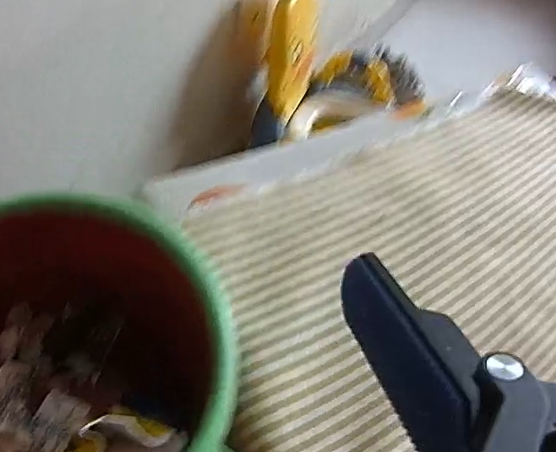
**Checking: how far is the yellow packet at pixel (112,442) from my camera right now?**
25.7 cm.

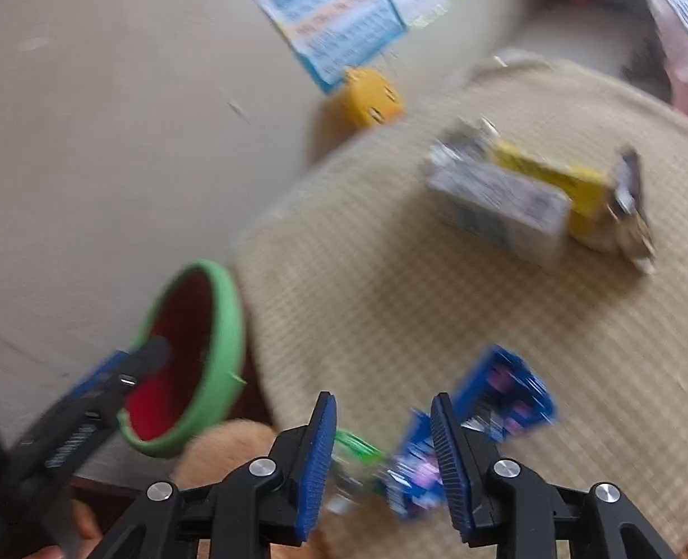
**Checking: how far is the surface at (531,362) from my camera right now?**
19.8 cm.

